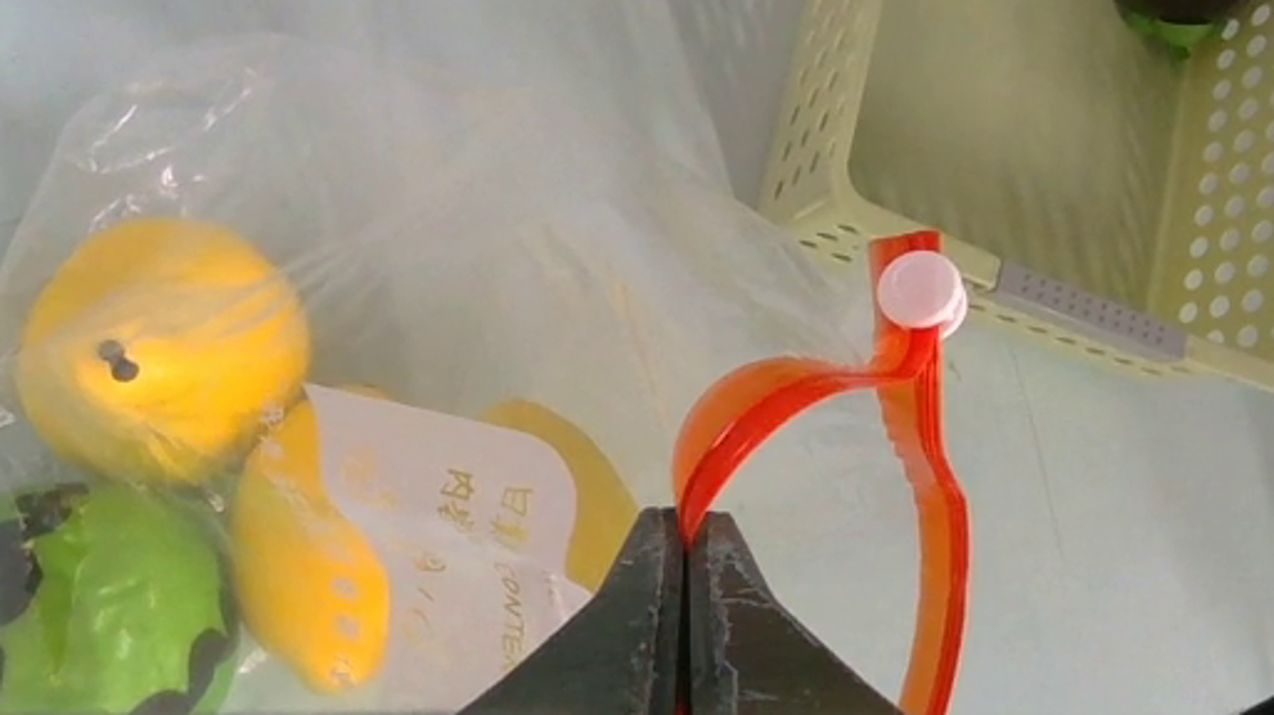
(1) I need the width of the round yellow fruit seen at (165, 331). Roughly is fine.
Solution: 3 inches
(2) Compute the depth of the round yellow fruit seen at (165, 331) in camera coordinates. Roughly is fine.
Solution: 11 inches
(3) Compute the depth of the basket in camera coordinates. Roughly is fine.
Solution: 18 inches
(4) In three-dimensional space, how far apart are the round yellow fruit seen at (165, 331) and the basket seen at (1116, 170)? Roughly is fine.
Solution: 15 inches
